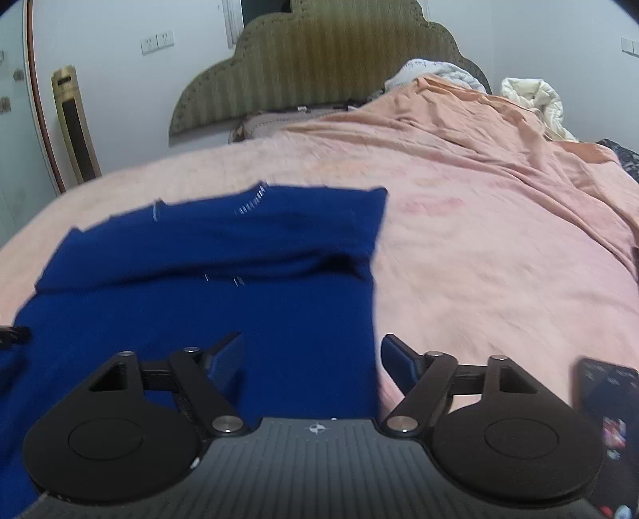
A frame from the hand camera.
Prompt: Let me know the depth of the rumpled orange sheet at (479, 120). (in mm)
Response: 556

Prompt: depth of the spot at pixel (280, 428)
(in mm)
Response: 55

Prompt: Estimate the camera's range to the spot at pixel (562, 213). (in mm)
Response: 288

Prompt: Can you tell how far the spot at pixel (256, 274) is from the camera, in mm?
Response: 257

Prompt: Is the olive padded headboard at (320, 64) or is the spot at pixel (479, 70) the farther one from the camera?
Response: spot at pixel (479, 70)

Prompt: Next: the spot at pixel (380, 324) or the spot at pixel (384, 28), which is closer to the camera?
Response: spot at pixel (380, 324)

Prompt: What distance separates the spot at pixel (266, 107) from the camera, in mm?
Response: 1367

